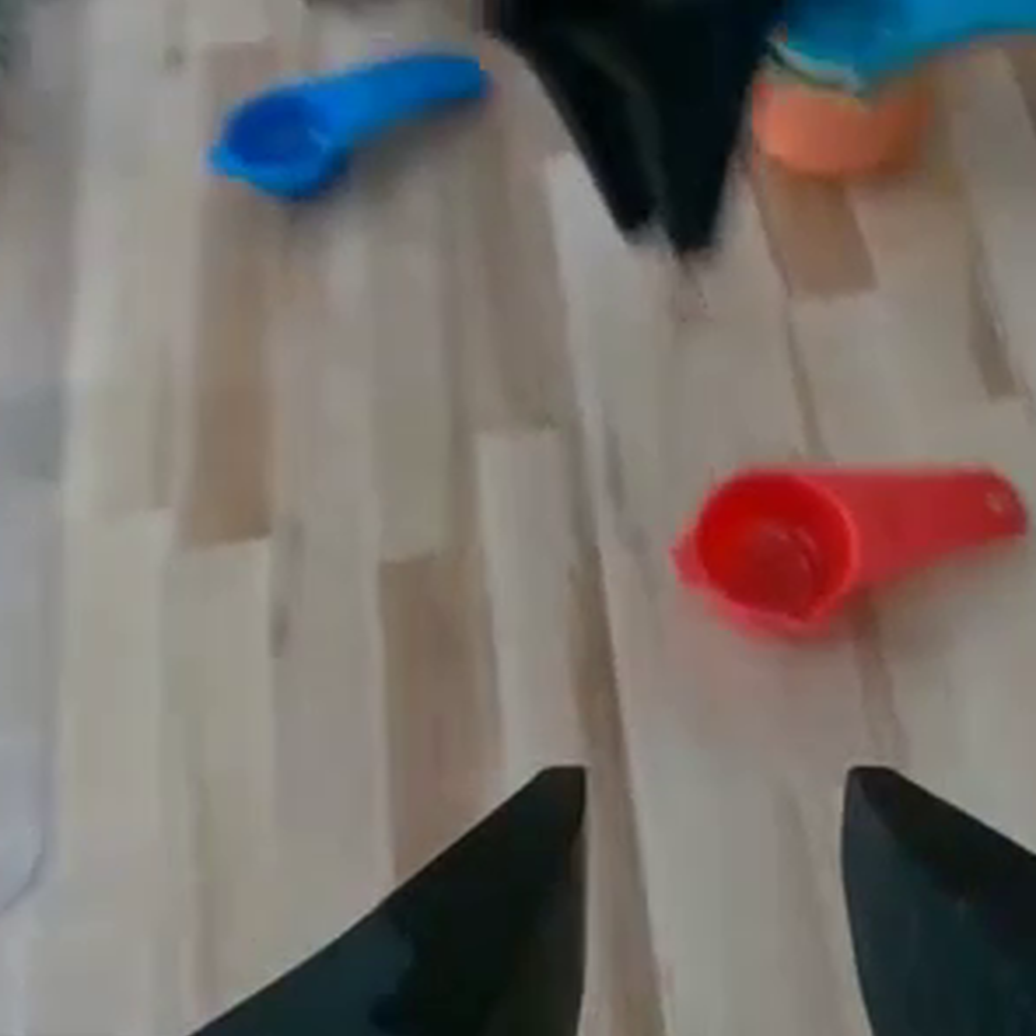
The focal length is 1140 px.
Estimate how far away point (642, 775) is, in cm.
41.1
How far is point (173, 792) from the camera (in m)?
0.423
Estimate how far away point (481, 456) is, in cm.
46.9
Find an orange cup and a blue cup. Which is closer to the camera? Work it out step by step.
Orange cup: pixel (834, 117), depth ≈ 47.0 cm
Blue cup: pixel (348, 113), depth ≈ 52.3 cm
Comparison: 47.0 < 52.3
Closer to the camera: orange cup
